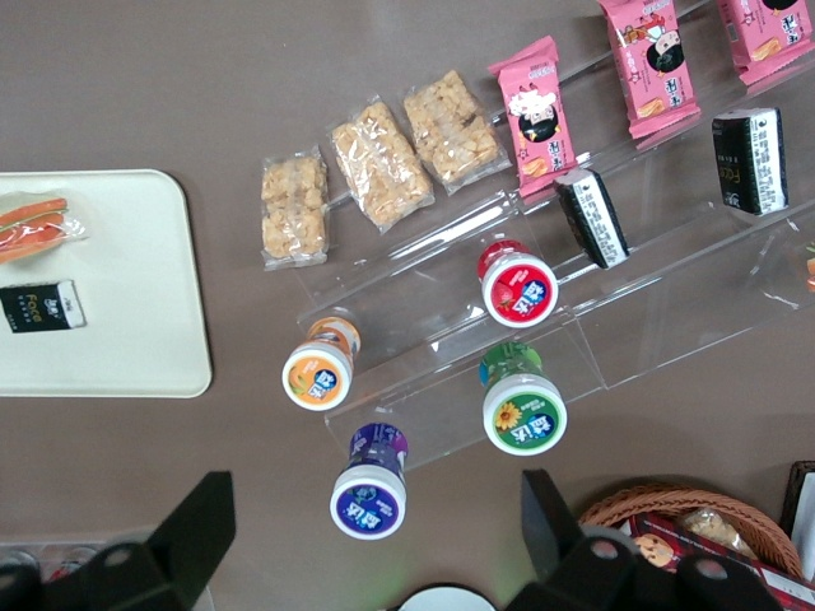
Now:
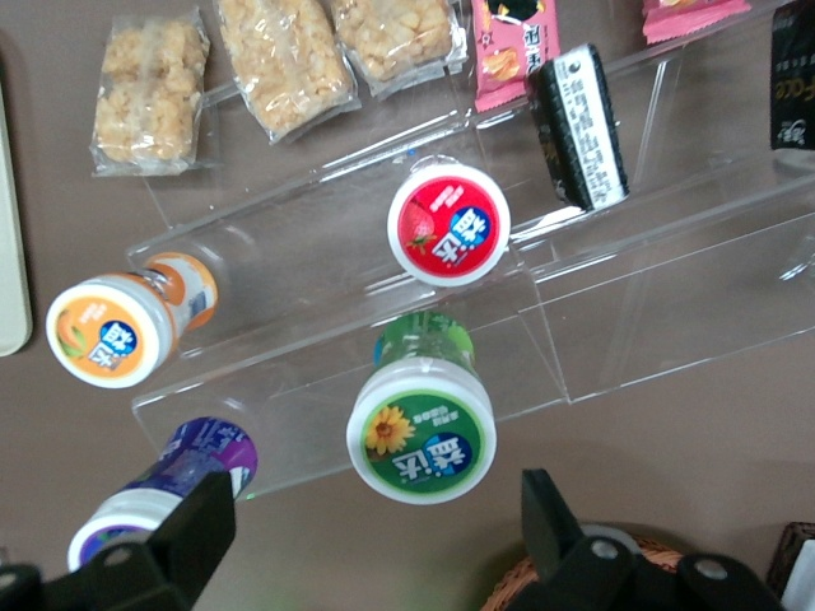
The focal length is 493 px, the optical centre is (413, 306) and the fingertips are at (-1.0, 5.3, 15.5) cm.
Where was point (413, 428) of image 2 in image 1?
[521, 413]
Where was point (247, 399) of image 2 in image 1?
[397, 408]
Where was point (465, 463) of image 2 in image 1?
[551, 430]
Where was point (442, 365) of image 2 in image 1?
[532, 377]
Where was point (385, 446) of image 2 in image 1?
[506, 424]
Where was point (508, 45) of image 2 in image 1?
[538, 155]
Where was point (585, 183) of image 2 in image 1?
[600, 253]
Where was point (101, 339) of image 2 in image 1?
[315, 381]
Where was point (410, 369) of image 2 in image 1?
[515, 382]
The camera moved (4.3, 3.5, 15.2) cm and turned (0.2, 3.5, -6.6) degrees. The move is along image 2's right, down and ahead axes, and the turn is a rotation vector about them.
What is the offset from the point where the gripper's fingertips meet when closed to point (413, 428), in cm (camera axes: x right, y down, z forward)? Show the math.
In image 1: (521, 413)
Lens distortion: small
With the camera's turn undone = (521, 413) rotated by (-0.2, -3.5, 6.6) degrees = (477, 424)
Parallax in x = 477 − 413 = 64 px
Pixels from centre = 477 − 413 = 64 px
Depth = (focal length × move right − pixels from centre × move ahead) ÷ parallax = (493 × 4.3 − 64 × 15.2) ÷ 64 = (2119.9 − 972.8) ÷ 64 = 1147.1 ÷ 64 = 17.9 cm
Right of the camera = (x − centre x) × depth ÷ focal length = (413 − 413) × 17.9 ÷ 493 = 0.0 cm
Down from the camera = (y − centre y) × depth ÷ focal length = (428 − 306) × 17.9 ÷ 493 = 4.4 cm
Offset = (right, down, depth) − fingertips = (0.0, 4.4, 17.9) − (-1.0, 5.3, 15.5) = (1.0, -0.9, 2.4) cm
Between the fingers? no
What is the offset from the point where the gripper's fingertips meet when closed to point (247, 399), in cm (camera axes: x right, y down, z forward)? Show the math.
In image 1: (397, 408)
Lens distortion: small
With the camera's turn undone = (397, 408) rotated by (-0.2, -3.5, 6.6) degrees = (355, 406)
Parallax in x = 355 − 247 = 108 px
Pixels from centre = 355 − 413 = -58 px
Depth = (focal length × move right − pixels from centre × move ahead) ÷ parallax = (493 × 4.3 − (-58) × 15.2) ÷ 108 = (2119.9 − (-881.6)) ÷ 108 = 3001.5 ÷ 108 = 27.8 cm
Right of the camera = (x − centre x) × depth ÷ focal length = (247 − 413) × 27.8 ÷ 493 = -9.4 cm
Down from the camera = (y − centre y) × depth ÷ focal length = (399 − 306) × 27.8 ÷ 493 = 5.2 cm
Offset = (right, down, depth) − fingertips = (-9.4, 5.2, 27.8) − (-1.0, 5.3, 15.5) = (-8.4, -0.1, 12.3) cm
Between the fingers? no
